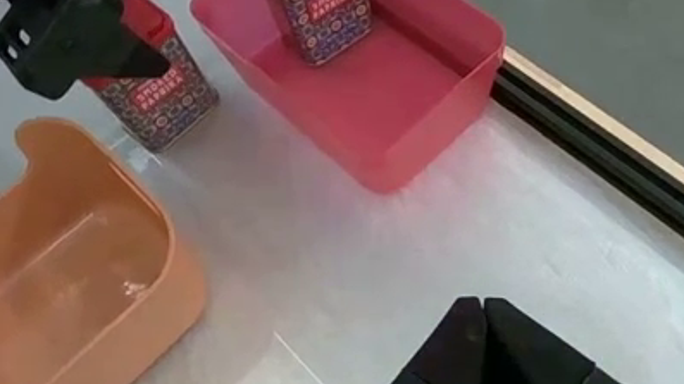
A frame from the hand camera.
The distance of the bin @ (390, 86) from the surface at (671, 381) is about 27.1 centimetres.
The distance between the lens and the bin @ (390, 86) is 41.8 centimetres.
The segment joining the surface at (469, 45) and the surface at (54, 124) has a length of 25.6 centimetres.
Seen from the camera, the surface at (314, 171) lies at a depth of 40.3 centimetres.
Depth-wise, of the surface at (54, 124) and the surface at (671, 381), the nearer is the surface at (671, 381).
In camera coordinates, the surface at (469, 45) has a depth of 37.4 centimetres.
